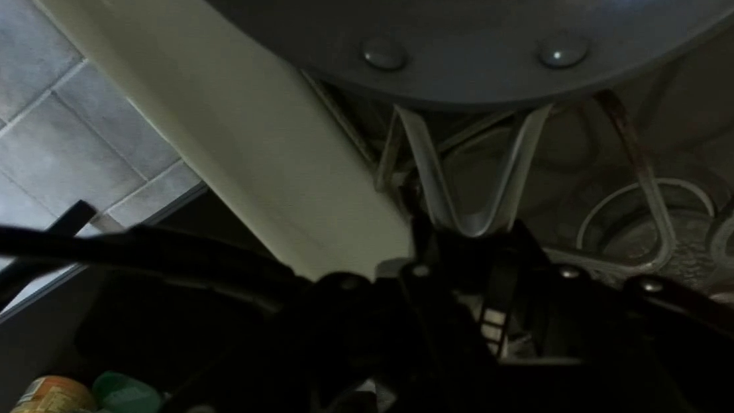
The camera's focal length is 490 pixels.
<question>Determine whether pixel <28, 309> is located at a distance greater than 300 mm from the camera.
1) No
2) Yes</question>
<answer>2</answer>
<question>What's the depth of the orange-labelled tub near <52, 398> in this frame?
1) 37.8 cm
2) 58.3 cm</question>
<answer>2</answer>
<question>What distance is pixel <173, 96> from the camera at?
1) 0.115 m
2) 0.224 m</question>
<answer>2</answer>
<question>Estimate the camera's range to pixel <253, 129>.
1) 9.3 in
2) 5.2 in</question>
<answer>1</answer>
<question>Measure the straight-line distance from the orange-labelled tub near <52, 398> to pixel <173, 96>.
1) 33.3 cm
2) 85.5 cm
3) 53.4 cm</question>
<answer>3</answer>
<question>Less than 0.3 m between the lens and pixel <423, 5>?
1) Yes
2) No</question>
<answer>1</answer>
